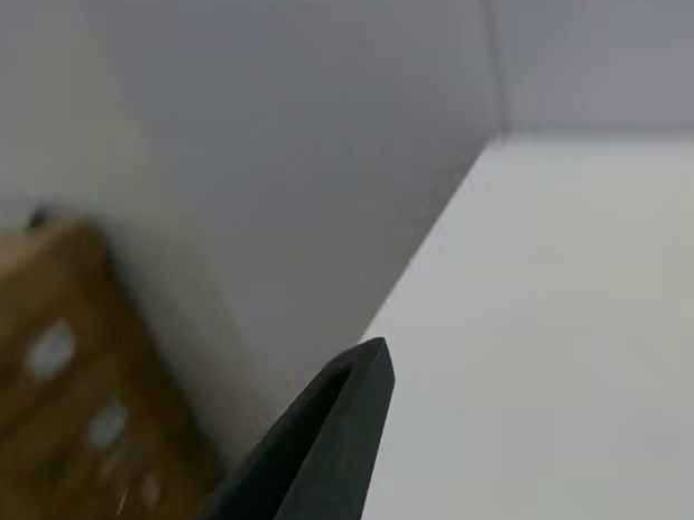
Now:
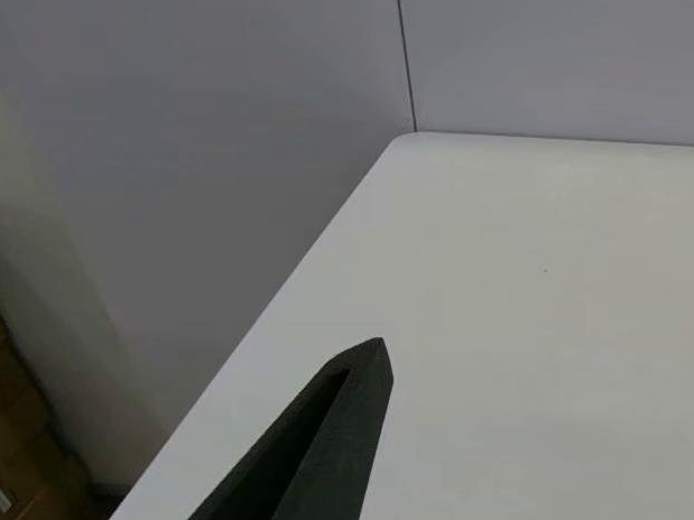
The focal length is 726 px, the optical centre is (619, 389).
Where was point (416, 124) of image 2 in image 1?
[507, 124]
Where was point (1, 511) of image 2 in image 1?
[152, 500]
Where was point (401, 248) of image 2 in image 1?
[497, 250]
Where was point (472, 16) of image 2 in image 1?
[557, 20]
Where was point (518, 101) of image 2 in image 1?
[604, 100]
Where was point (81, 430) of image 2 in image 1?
[214, 427]
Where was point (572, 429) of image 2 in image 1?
[663, 421]
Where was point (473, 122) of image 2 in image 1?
[561, 123]
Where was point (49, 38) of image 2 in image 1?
[182, 73]
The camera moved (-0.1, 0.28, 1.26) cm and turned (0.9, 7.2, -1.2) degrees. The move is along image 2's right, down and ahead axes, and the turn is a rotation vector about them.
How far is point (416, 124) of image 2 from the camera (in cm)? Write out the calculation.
Match in image 1: (507, 124)
Lens distortion: small
Without the rotation = (507, 124) rotated by (-0.9, -7.2, 1.2) degrees = (418, 127)
Parallax in y = 127 − 124 = 3 px, too small to triangulate
Depth by eye ≈ 69.5 cm
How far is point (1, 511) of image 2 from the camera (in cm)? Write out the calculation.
Match in image 1: (152, 500)
Lens distortion: too large to triangulate
Depth by eye ≈ 97.5 cm
